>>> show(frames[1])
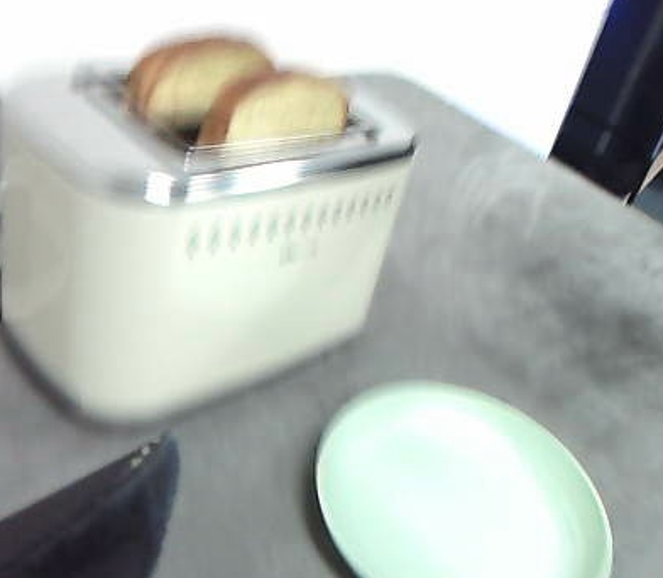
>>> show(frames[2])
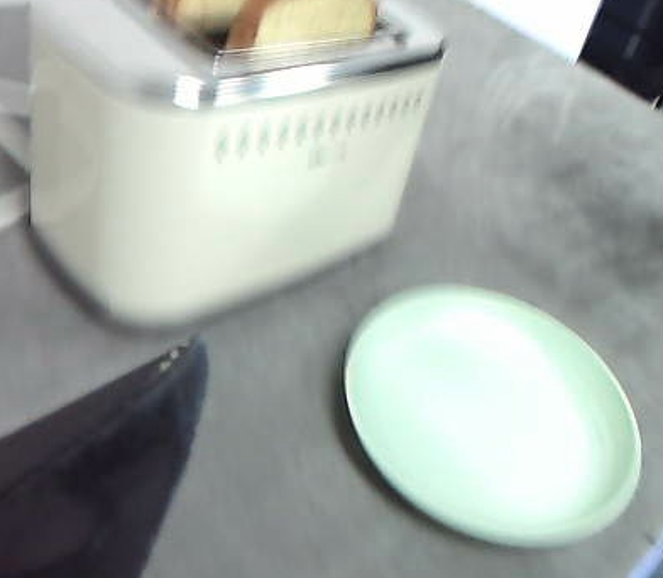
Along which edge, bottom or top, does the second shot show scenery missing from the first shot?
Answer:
bottom
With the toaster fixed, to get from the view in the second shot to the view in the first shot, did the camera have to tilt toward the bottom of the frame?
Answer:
no
